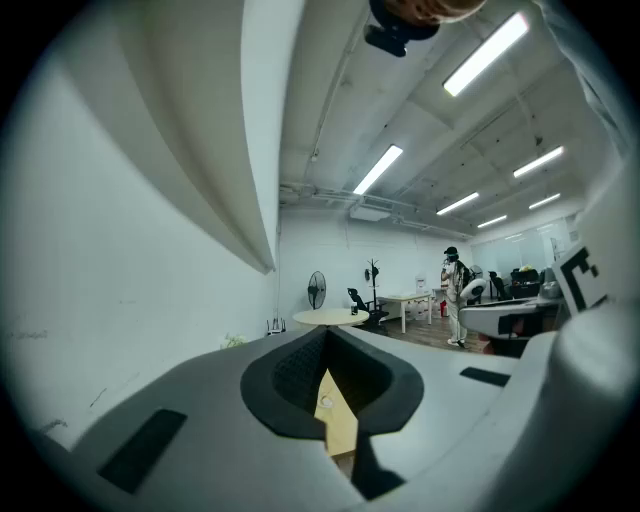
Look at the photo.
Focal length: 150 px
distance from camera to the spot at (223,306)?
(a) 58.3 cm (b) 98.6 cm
a
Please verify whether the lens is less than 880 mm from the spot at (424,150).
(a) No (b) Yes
a
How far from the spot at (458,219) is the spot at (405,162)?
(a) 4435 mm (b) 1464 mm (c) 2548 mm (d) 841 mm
a
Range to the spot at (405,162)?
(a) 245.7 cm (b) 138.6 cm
a
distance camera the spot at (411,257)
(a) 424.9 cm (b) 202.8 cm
a
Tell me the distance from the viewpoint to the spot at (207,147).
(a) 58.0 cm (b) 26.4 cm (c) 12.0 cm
b
